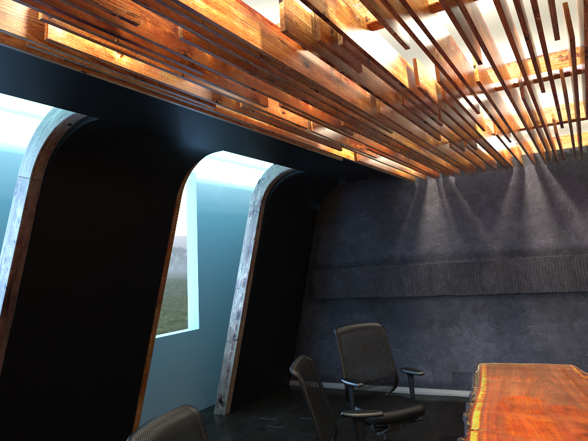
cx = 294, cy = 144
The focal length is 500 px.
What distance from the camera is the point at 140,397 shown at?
5253 millimetres

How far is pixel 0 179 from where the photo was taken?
5002 millimetres

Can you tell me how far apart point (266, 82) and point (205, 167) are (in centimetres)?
502

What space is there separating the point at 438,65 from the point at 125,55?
5.67 ft

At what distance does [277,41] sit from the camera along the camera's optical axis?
2708mm

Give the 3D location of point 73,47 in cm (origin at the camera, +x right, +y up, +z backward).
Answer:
(-105, 46, -239)

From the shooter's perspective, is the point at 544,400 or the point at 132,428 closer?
the point at 544,400

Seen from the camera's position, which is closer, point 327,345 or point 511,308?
point 511,308

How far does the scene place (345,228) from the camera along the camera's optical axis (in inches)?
312

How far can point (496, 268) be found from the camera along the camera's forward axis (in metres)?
6.72

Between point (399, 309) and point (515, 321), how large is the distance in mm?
1557

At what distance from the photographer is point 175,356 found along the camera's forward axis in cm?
662

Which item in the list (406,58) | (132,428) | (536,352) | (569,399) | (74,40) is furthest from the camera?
(536,352)

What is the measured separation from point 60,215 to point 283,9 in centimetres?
295

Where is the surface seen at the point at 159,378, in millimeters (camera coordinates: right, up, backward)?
(-1684, -2929, -6326)

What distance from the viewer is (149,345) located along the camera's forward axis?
5.29 meters

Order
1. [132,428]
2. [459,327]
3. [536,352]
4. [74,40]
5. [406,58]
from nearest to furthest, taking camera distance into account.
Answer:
[74,40], [406,58], [132,428], [536,352], [459,327]

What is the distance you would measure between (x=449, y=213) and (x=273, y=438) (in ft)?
12.1

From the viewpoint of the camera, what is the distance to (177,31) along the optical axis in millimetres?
2534

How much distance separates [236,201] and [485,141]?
4.51 meters

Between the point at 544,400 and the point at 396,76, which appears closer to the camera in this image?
the point at 396,76

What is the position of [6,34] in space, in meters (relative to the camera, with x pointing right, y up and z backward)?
(-1.33, 0.51, -2.33)

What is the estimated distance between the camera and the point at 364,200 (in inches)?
309
